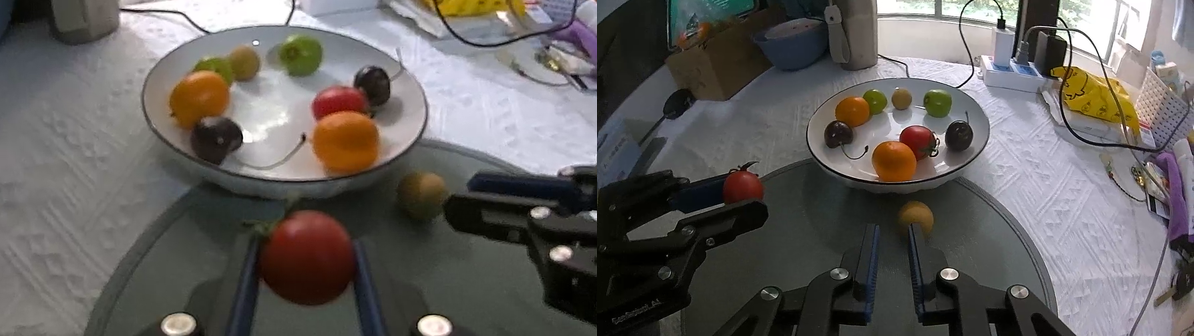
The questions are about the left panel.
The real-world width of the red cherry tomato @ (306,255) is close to 2.7cm.
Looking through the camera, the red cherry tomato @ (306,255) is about 10.6cm away.
